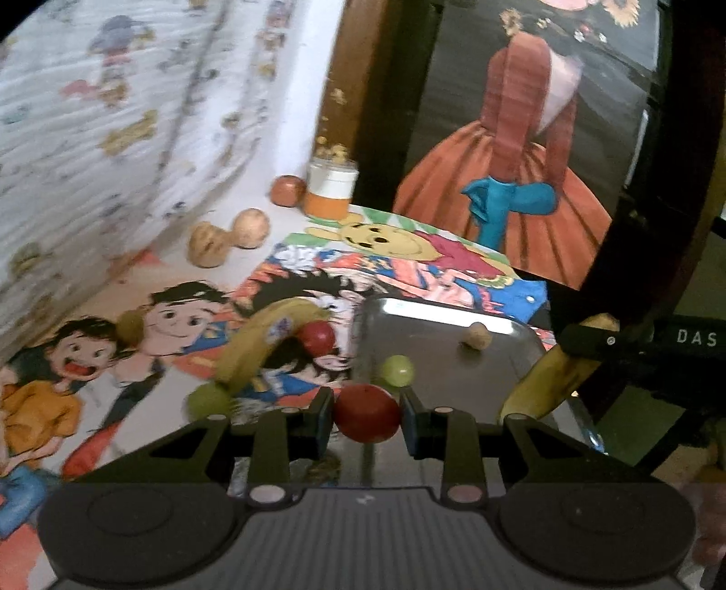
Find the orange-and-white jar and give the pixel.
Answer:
(330, 191)

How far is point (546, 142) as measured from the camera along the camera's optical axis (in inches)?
26.53

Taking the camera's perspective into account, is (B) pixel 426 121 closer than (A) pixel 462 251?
No

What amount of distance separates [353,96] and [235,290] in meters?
0.447

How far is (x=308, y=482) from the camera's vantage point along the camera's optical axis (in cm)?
17.7

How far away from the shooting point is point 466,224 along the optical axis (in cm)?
83.4

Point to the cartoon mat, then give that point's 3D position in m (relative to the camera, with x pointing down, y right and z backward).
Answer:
(150,345), at (0.026, -0.178, -0.237)

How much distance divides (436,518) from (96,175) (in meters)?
0.310

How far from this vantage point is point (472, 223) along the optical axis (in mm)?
827

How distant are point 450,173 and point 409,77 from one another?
0.880ft

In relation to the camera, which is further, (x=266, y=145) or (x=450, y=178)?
(x=450, y=178)

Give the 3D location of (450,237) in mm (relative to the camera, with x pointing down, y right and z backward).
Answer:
(-148, 164, -625)

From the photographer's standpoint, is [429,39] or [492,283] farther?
[429,39]

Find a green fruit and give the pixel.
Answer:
(397,371)

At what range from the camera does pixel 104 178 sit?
0.201 meters

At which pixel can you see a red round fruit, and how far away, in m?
(366, 419), 0.134 m

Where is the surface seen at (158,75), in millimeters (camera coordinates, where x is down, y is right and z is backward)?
(-218, -189, -204)

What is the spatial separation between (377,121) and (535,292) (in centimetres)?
58.9

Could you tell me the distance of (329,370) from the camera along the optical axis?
268 millimetres

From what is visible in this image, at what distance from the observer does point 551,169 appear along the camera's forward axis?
0.706 meters

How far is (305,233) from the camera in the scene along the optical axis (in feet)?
1.669
